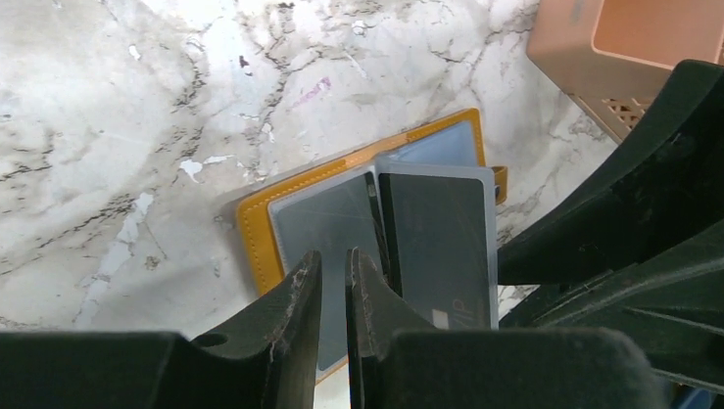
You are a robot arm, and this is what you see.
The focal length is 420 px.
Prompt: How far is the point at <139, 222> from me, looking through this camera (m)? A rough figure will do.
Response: Somewhere near 0.15 m.

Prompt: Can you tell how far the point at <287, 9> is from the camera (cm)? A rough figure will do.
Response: That's 17 cm.

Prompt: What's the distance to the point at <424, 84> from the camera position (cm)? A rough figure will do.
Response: 23 cm from the camera.

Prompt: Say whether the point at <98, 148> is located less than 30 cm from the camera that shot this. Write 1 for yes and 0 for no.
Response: 1

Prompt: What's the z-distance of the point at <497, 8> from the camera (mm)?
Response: It's 258 mm away.

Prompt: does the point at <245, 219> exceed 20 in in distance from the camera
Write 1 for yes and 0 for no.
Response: 0

